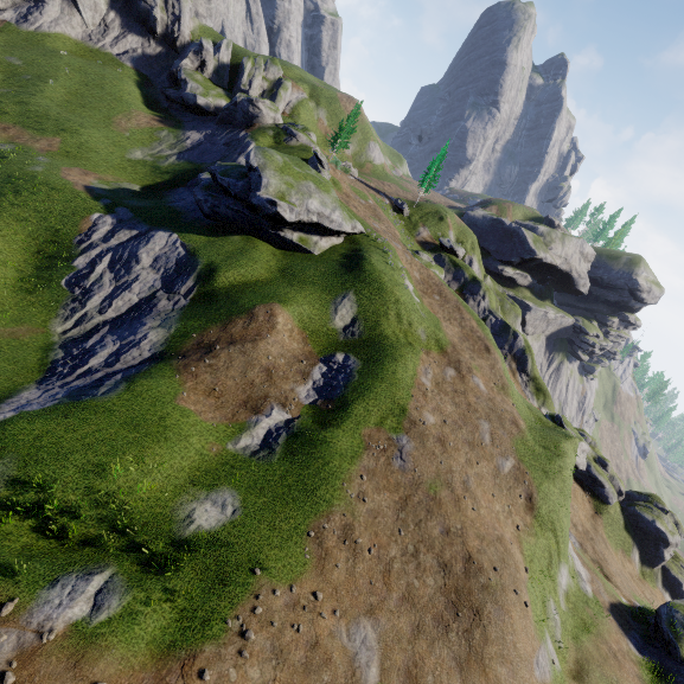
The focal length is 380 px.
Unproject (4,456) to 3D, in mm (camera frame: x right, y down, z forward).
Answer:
(-13742, 4662, 15629)

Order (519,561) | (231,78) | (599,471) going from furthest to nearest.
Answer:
(231,78) > (599,471) > (519,561)

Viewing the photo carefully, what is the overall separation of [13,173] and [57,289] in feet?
46.0

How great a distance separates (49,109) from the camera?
1717 inches

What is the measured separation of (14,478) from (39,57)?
6044 cm

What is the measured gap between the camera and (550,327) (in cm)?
7333

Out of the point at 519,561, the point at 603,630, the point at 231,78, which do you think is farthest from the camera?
the point at 231,78

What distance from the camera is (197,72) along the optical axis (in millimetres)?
54977

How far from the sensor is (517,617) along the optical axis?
1755cm

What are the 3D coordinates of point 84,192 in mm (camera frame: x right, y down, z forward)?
(-23730, -13845, 34760)

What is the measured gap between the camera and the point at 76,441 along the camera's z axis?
16928 mm

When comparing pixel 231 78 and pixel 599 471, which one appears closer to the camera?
pixel 599 471

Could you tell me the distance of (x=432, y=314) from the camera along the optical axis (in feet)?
118

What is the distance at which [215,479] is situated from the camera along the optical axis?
18063 millimetres

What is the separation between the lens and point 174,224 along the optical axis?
34.4 m

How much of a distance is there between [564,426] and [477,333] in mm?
11075

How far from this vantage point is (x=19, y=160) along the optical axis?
35.4 metres

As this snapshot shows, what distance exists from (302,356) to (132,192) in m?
28.9

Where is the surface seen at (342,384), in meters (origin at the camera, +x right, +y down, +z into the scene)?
(0.03, 2.82, 25.46)

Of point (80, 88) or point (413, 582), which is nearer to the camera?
point (413, 582)

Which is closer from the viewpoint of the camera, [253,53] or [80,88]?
[80,88]

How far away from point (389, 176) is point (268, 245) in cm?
4666

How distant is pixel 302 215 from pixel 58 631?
30722 millimetres
